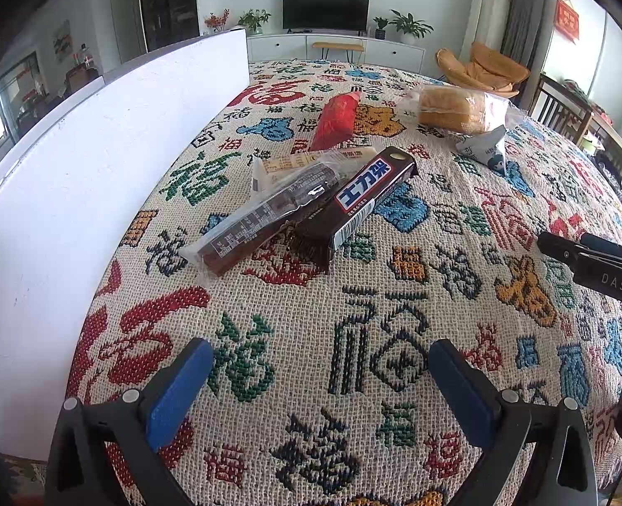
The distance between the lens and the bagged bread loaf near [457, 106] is 18.8 centimeters.
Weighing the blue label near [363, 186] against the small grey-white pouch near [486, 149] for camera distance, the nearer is the blue label.
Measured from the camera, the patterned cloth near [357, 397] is 9.8 centimeters away.
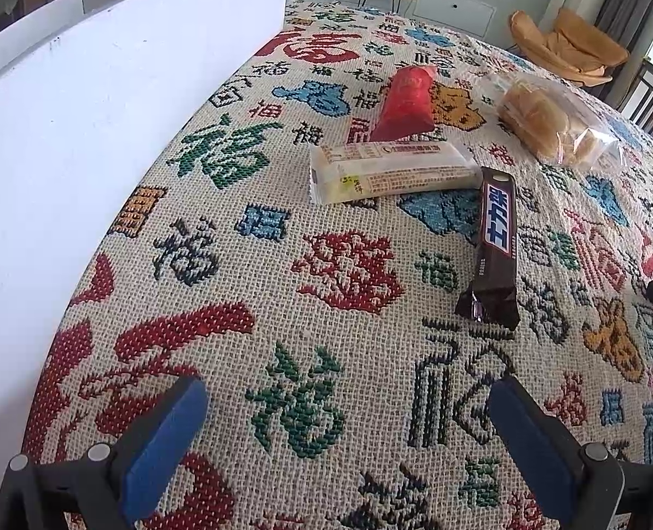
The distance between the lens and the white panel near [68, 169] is 10.6 centimeters.
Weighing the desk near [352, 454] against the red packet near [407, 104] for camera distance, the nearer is the desk.
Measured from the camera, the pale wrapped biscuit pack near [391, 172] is 17.0 centimeters away.
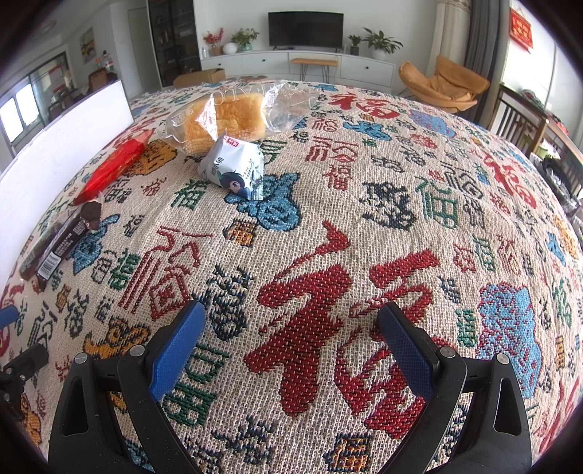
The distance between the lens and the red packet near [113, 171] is 18.6 centimeters.
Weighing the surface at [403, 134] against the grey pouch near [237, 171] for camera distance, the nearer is the grey pouch near [237, 171].
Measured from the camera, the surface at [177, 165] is 20.3 centimeters away.
